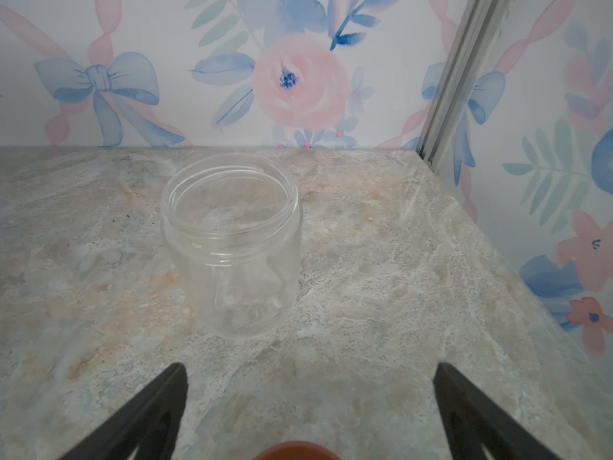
Tell which is farther away: the point at (54,178) or the point at (198,102).
the point at (198,102)

Which is the closer of the two, the point at (449,418) or the point at (446,144)?
the point at (449,418)

The point at (558,239) is how far from the camera? Use mm.
264 millimetres

Depth check: which is nearer the camera, the point at (68,337) or the point at (550,181)?
the point at (68,337)

